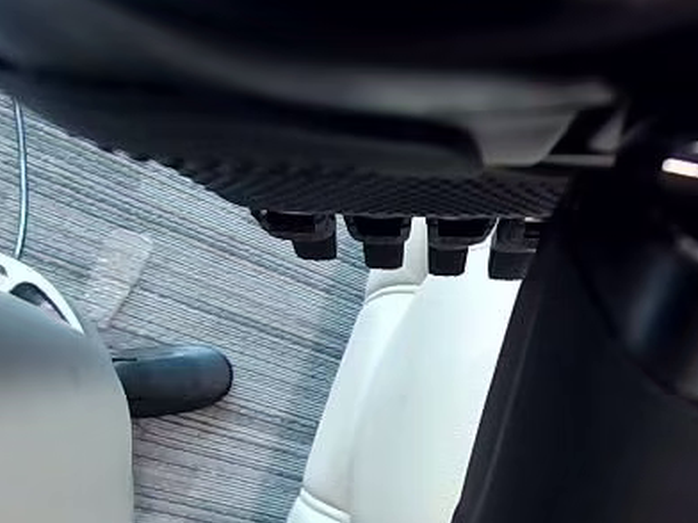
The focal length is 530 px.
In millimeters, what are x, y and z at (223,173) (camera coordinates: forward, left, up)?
(68, 14, 10)

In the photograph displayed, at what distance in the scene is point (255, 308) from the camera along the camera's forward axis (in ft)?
1.909

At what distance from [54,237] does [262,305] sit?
0.194 m

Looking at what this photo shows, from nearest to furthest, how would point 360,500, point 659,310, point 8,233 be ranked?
point 659,310
point 360,500
point 8,233

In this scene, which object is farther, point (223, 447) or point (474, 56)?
point (223, 447)

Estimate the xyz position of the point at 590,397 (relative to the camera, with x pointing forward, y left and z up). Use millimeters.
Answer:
(44, -22, -12)

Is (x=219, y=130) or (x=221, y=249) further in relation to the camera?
(x=221, y=249)

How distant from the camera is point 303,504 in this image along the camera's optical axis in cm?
46.3

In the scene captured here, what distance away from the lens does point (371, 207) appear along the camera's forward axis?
3.04 inches

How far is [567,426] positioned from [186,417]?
1.807ft

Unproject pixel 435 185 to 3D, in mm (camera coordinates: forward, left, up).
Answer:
(66, -11, 9)

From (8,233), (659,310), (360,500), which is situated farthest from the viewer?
(8,233)

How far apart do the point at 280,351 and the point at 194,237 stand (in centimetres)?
14.4

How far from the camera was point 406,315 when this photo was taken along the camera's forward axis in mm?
403

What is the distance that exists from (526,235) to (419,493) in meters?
0.232

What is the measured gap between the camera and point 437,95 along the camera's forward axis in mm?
49

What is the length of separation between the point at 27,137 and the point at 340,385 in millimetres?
371

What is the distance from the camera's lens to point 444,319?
1.089 feet

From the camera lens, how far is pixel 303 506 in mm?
461

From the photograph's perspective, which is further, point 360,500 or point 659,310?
point 360,500

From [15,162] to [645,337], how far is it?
0.620 metres

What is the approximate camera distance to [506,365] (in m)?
0.059

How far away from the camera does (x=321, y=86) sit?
0.050 metres
